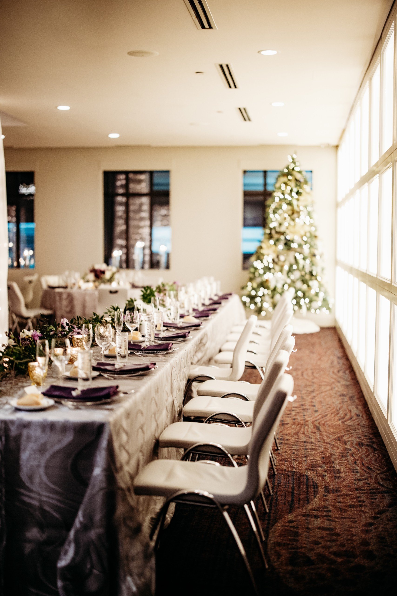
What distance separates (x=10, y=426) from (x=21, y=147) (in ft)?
34.8

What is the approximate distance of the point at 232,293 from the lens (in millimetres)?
7762

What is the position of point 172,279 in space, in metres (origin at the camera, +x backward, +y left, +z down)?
(-11.68, 0.53, -0.38)

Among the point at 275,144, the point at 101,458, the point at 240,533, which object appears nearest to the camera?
the point at 101,458

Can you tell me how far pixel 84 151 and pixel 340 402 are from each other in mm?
8240

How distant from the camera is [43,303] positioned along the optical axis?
28.1 feet

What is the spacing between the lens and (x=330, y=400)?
5664 mm

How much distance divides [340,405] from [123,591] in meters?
3.81

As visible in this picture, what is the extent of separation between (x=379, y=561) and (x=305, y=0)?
396 cm

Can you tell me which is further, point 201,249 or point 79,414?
point 201,249

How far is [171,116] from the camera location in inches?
342

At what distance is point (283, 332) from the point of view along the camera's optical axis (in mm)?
3328

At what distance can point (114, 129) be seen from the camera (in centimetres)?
966

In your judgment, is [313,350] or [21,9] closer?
[21,9]

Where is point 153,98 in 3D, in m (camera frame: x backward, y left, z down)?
(-7.48, 0.60, -2.66)

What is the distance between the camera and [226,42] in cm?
532

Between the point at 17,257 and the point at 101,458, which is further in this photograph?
the point at 17,257

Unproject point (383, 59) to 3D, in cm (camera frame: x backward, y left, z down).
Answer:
(-495, -163, -210)

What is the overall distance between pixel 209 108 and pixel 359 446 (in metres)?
5.52

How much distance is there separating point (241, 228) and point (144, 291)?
6073mm

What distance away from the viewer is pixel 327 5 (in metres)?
4.51

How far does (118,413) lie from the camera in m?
2.19

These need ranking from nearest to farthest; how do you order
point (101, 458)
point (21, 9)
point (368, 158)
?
1. point (101, 458)
2. point (21, 9)
3. point (368, 158)
